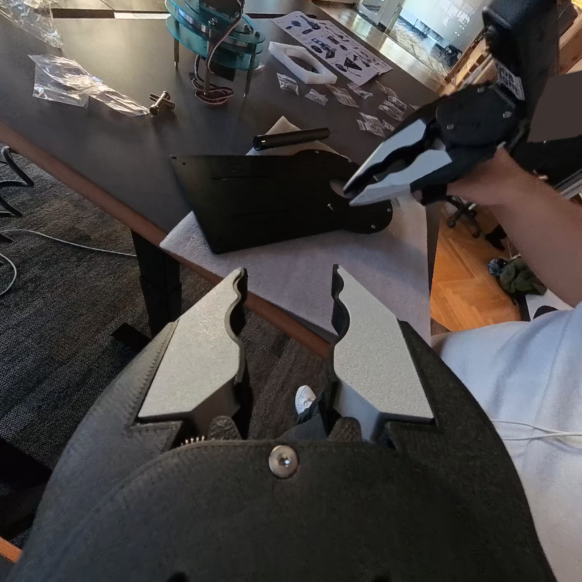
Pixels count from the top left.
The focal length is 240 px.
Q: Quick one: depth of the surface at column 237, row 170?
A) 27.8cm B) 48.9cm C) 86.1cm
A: A
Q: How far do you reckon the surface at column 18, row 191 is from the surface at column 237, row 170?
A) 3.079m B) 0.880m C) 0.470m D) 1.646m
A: D
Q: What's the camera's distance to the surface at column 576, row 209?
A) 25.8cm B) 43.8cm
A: A
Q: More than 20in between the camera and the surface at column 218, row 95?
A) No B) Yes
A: A
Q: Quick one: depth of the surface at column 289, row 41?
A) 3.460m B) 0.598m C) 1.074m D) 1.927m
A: B
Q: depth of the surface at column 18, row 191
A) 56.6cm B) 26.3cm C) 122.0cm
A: C
